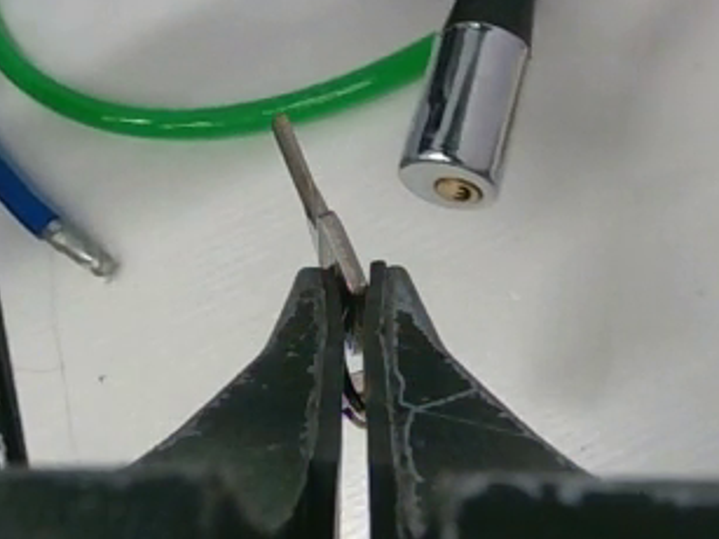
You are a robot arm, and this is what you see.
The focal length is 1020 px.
Question: Guess how far the spot at (59, 36) is from the lens. Tell me briefly.
Answer: Close to 0.441 metres.

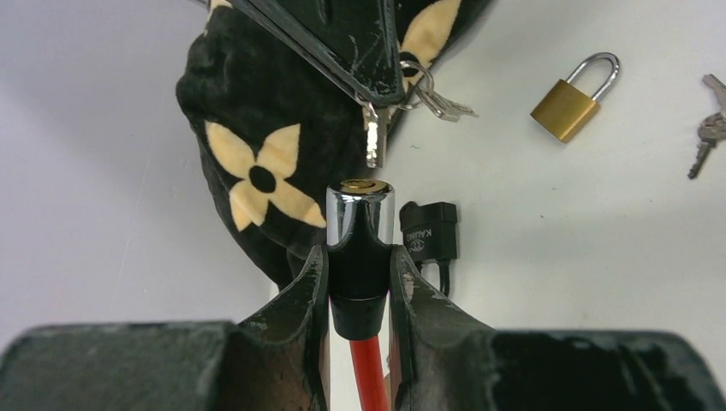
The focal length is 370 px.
Question: Guess how far the spot at (480, 77) is from the lens. Tell me briefly.
Answer: Close to 0.338 metres.

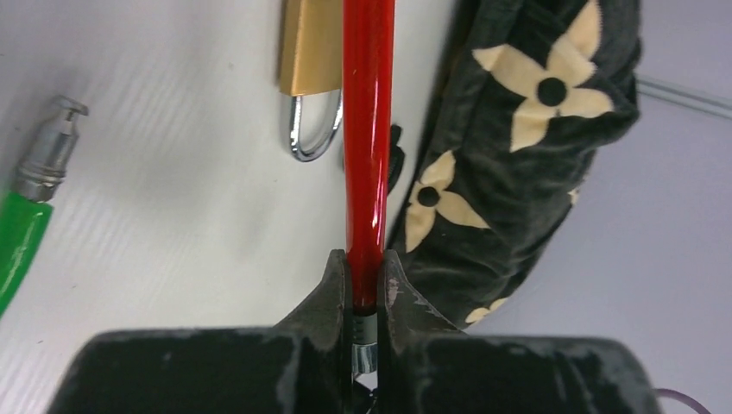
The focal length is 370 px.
Question: Guess how far the spot at (56, 256) is from the lens. Tell me briefly.
Answer: Close to 0.133 metres.

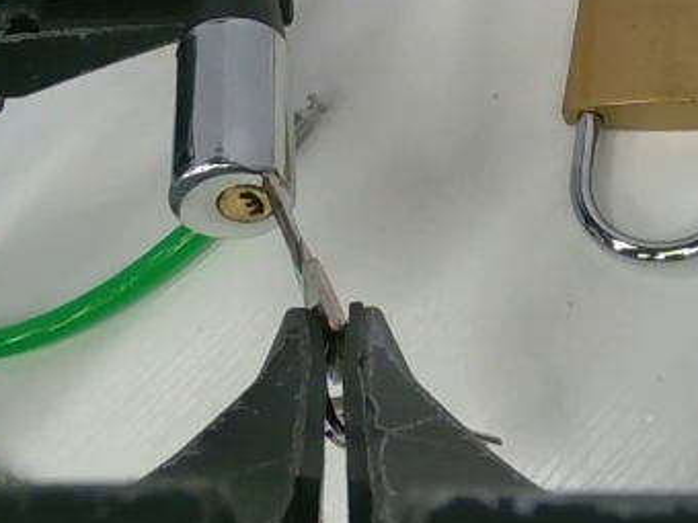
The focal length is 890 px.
Question: Guess how far the spot at (56, 206) is from the lens. Tell me briefly.
Answer: Close to 0.386 metres.

